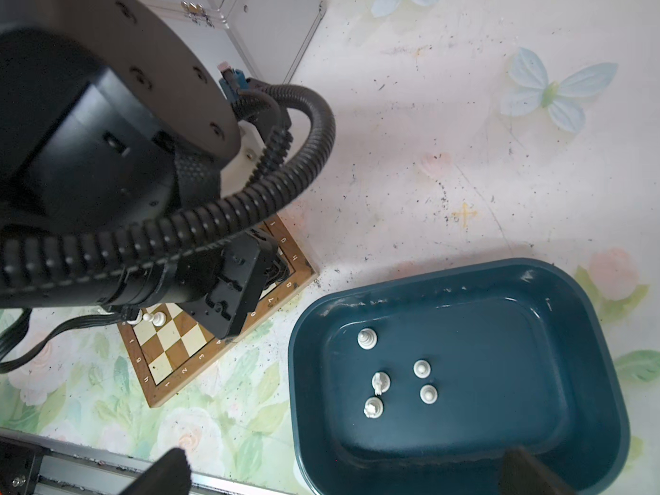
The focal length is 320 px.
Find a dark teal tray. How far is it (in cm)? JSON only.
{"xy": [500, 322], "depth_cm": 30.6}
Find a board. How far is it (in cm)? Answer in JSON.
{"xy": [174, 350], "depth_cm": 37.3}
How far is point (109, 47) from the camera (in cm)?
8.8
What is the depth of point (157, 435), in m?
0.373
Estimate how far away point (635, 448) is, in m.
0.266
